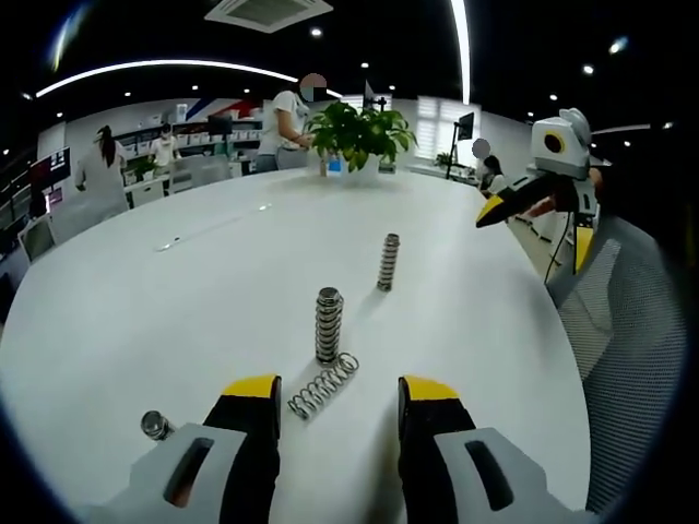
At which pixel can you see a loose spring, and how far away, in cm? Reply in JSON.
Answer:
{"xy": [324, 383], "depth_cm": 13.7}

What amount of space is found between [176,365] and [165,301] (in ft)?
0.31

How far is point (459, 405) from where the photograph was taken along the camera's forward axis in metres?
0.07

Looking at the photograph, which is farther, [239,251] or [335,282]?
[239,251]

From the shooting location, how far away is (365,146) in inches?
27.34

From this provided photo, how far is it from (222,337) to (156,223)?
18.43 inches

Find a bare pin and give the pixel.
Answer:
[156,424]

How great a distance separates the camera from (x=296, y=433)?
0.10m

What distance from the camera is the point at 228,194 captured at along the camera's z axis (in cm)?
64.8

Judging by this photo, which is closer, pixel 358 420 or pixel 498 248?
pixel 358 420

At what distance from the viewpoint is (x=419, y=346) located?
0.17 m

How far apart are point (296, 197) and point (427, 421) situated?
613 millimetres

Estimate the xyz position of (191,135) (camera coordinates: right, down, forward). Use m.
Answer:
(-3.376, -2.996, 3.615)

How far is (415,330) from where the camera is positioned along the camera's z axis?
0.19 meters

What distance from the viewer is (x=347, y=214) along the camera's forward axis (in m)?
0.47

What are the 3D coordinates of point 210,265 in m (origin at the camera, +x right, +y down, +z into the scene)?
(-0.169, -0.007, 0.257)

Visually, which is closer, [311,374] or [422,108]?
[311,374]

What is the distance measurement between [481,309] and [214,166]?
260.3 centimetres

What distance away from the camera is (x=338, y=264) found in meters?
0.28
